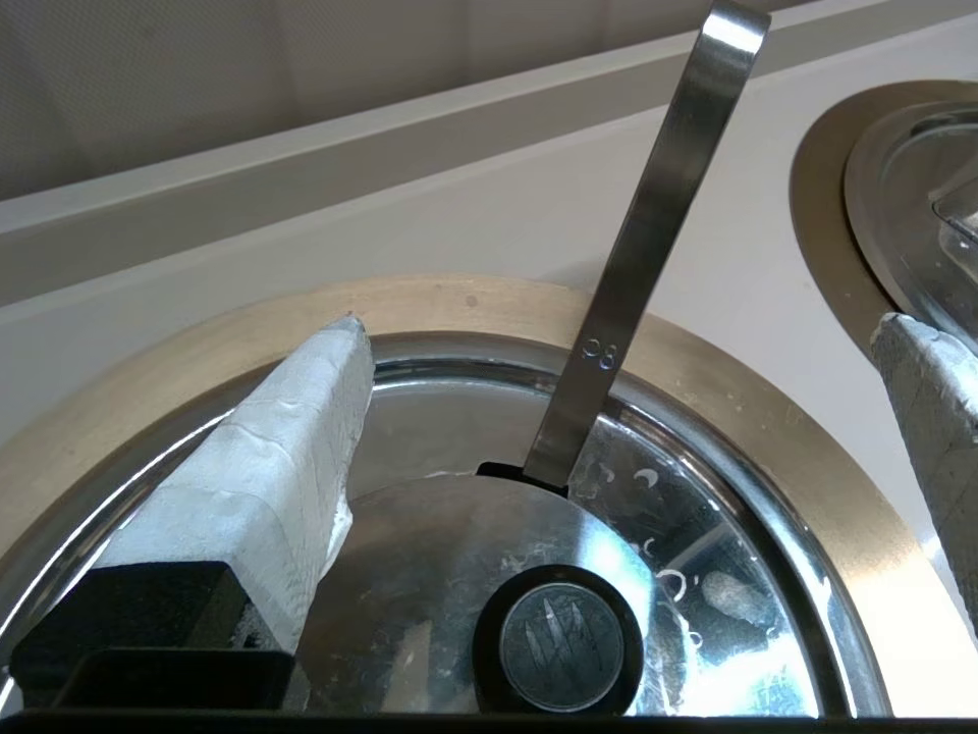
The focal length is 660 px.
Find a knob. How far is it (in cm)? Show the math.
Pixel: (558, 641)
Endpoints: (474, 637), (642, 641)
Size in pixels = √((642 − 474)² + (641 − 637)²) = 168 px
True size ≈ 4.4 cm
Depth = focal length × true size ÷ size in pixels = 660 × 4.4 ÷ 168 = 17.3 cm
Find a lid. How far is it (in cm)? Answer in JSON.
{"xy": [402, 582], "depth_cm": 19.1}
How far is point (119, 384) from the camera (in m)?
0.209
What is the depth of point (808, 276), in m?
0.290
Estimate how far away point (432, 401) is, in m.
0.225
